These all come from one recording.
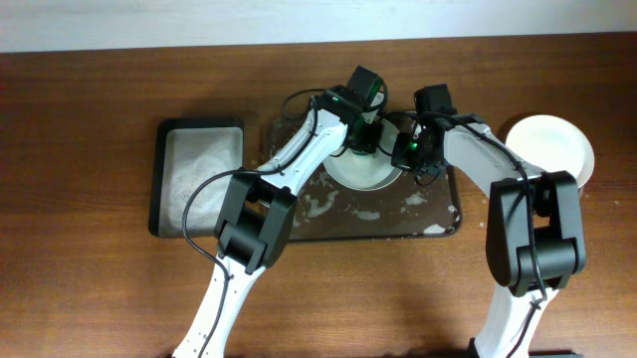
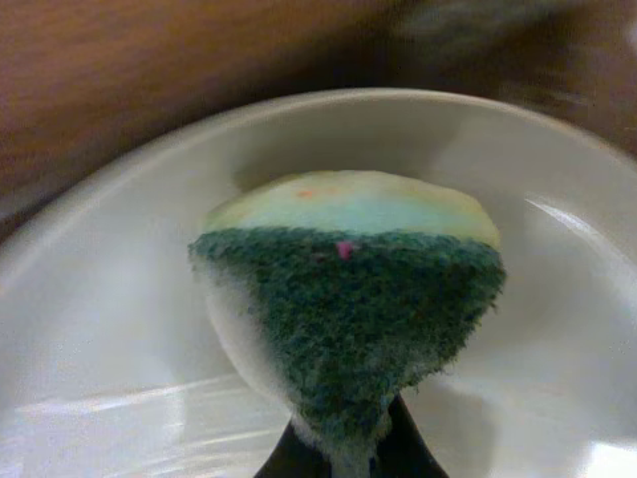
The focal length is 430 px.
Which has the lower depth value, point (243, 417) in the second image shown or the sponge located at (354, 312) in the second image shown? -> the sponge located at (354, 312) in the second image shown
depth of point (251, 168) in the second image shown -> approximately 0.086 m
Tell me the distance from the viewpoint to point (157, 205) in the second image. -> approximately 0.088 m
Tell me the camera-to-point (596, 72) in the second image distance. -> approximately 0.102 m
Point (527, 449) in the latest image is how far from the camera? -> approximately 0.105 m
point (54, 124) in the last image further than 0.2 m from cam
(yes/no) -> no
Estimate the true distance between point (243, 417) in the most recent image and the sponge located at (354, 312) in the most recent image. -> approximately 0.051 m
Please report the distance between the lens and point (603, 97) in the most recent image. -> approximately 0.102 m
